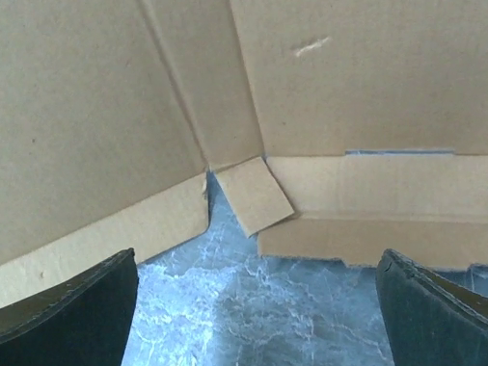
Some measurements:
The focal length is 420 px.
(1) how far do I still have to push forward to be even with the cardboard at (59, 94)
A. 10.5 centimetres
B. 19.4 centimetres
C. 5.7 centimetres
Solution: C
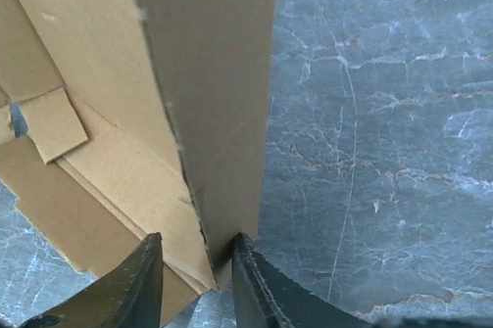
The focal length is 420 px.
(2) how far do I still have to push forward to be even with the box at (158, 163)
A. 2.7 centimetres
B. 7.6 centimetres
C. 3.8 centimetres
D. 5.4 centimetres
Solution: D
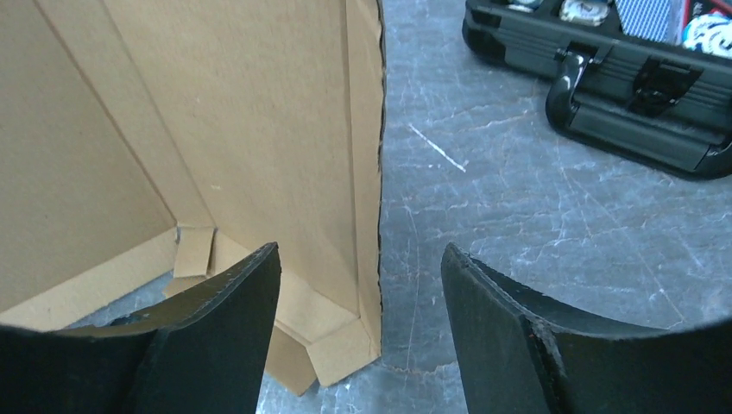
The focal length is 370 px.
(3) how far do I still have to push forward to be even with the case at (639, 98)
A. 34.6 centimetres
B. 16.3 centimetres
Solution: B
